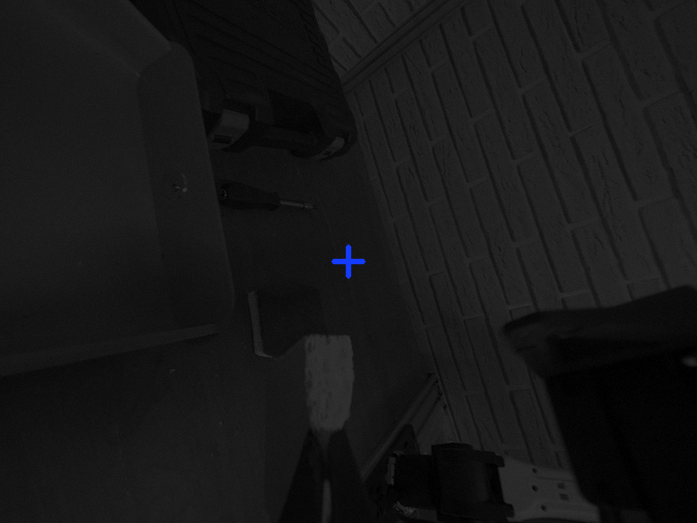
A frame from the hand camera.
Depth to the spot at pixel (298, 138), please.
403 millimetres
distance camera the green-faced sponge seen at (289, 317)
332 millimetres
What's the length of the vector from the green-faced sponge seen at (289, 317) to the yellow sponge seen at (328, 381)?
246 millimetres
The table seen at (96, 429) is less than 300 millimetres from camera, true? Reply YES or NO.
YES
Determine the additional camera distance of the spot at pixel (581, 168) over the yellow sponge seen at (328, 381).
469 millimetres
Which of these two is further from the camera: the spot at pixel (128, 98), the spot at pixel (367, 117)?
The spot at pixel (367, 117)
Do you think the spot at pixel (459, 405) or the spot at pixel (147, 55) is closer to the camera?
The spot at pixel (147, 55)
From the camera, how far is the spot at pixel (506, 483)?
357 millimetres
